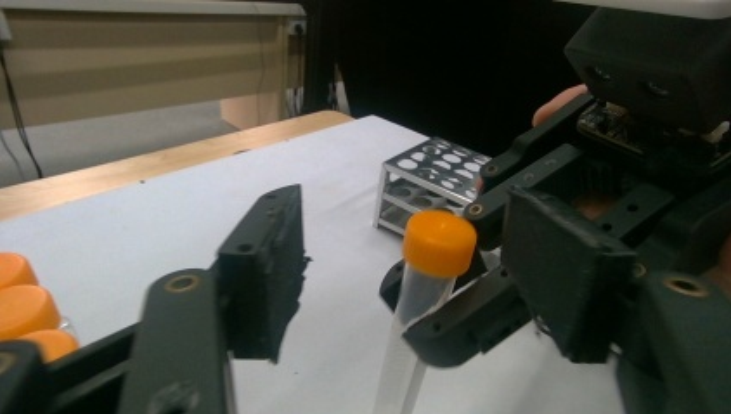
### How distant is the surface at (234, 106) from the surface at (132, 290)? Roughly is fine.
Best guess: 204 centimeters.

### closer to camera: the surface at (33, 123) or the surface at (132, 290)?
The surface at (132, 290) is closer to the camera.

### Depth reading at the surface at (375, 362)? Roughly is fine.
I'd say 25 centimeters.

